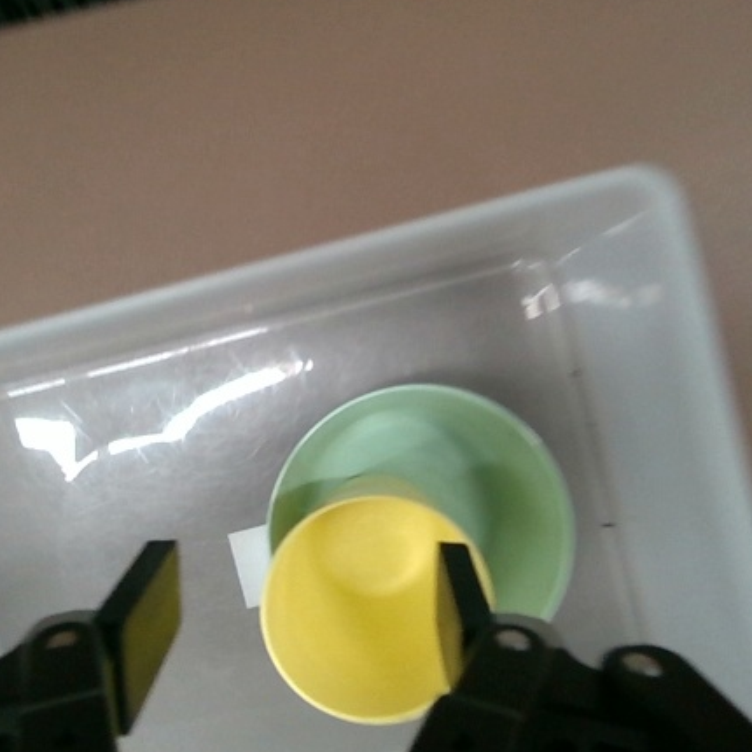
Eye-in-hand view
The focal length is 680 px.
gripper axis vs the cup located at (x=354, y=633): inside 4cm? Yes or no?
No.
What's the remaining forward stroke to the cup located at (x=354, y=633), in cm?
About 9.8cm.
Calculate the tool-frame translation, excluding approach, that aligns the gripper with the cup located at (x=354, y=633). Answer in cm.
1.2cm to the right, then 6.1cm down.
